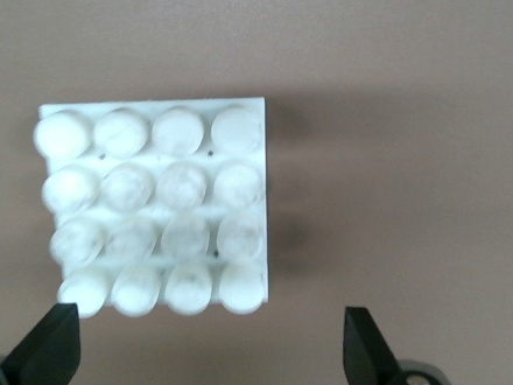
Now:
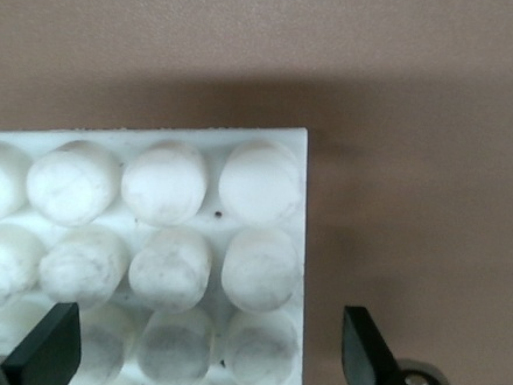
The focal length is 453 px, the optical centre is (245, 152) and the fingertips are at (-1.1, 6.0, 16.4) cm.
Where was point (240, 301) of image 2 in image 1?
[225, 203]
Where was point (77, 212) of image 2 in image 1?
[126, 149]
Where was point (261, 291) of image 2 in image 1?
[238, 195]
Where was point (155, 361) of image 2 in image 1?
[174, 242]
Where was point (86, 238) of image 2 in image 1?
[130, 167]
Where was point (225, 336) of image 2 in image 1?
[216, 233]
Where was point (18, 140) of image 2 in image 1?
[83, 108]
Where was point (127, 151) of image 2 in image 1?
[153, 113]
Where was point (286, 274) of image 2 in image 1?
[253, 184]
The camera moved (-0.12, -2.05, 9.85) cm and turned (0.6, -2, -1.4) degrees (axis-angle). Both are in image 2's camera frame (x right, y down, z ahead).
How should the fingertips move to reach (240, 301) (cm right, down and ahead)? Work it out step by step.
Match in image 1: (225, 203)
Lens distortion: small
Corrected for the turn = (225, 203) rotated by (-0.6, 2, 1.4) degrees = (240, 207)
Shift in y = 207 - 301 = -94 px
Pixels from centre = 207 - 152 = 55 px
Depth = (focal length · move down - pixels from centre · move ahead) / shift = (453 · (-2.05) - 55 · 9.85) / (-94) = (-928.65 - 541.75) / (-94) = -1470.4 / (-94) = 15.6 cm
Right of the camera = (x - centre x) · depth / focal length = (240 - 245) · 15.6 / 453 = -0.2 cm
Down from the camera = (y - centre y) · depth / focal length = (301 - 152) · 15.6 / 453 = 5.1 cm
From the fingertips = (right, down, depth) - fingertips = (-0.2, 5.1, 15.6) - (-1.1, 6.0, 16.4) = (0.9, -0.9, -0.8) cm
Would the fingertips close on that exact spot? yes
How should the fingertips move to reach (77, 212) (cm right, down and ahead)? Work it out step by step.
Match in image 1: (126, 149)
Lens distortion: small
Corrected for the turn = (126, 149) rotated by (-0.6, 2, 1.4) degrees = (143, 151)
Shift in x = 143 - 77 = 66 px
Pixels from centre = 143 - 245 = -102 px
Depth = (focal length · move right - pixels from centre · move ahead) / shift = (453 · (-0.12) - (-102) · 9.85) / 66 = (-54.36 - (-1004.7)) / 66 = 950.34 / 66 = 14.4 cm
Right of the camera = (x - centre x) · depth / focal length = (77 - 245) · 14.4 / 453 = -5.3 cm
Down from the camera = (y - centre y) · depth / focal length = (212 - 152) · 14.4 / 453 = 1.9 cm
From the fingertips = (right, down, depth) - fingertips = (-5.3, 1.9, 14.4) - (-1.1, 6.0, 16.4) = (-4.2, -4.1, -2.0) cm
Would the fingertips close on that exact spot? no
